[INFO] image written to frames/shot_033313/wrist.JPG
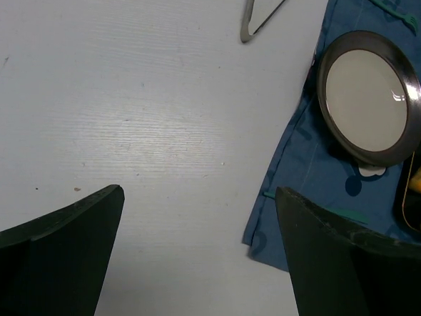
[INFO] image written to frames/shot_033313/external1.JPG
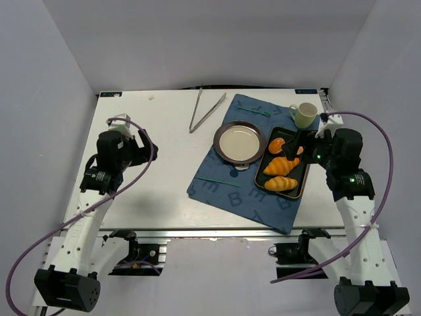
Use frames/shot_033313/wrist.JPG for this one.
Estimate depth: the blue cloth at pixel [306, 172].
Approximately 41.8 cm.
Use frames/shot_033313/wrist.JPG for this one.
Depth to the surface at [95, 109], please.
Maybe 34.1 cm.
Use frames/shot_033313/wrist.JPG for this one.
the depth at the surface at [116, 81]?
35.4 cm from the camera.
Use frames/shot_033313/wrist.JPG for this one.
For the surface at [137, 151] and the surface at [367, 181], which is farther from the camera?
Looks like the surface at [367, 181].
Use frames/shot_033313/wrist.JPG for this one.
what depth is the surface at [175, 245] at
Depth: 34.9 cm.
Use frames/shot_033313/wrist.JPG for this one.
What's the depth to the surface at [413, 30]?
Close to 53.8 cm.
